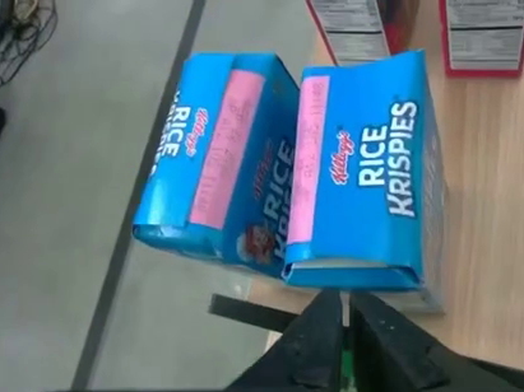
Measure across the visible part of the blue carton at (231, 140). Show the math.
Physical size ≈ 7.1 cm
Edges: (204, 259), (252, 54)
Size in the image = √((252 - 204)² + (259 - 54)²) = 211 px
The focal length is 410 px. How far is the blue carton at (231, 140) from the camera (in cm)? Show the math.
Depth = focal length · physical size / size in the image = 410 · 7.1 / 211 = 13.8 cm
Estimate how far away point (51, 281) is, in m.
1.670
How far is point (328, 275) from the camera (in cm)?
12.0
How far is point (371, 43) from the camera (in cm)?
23.5
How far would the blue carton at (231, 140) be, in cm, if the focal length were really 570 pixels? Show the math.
Depth = focal length · physical size / size in the image = 570 · 7.1 / 211 = 19.2 cm
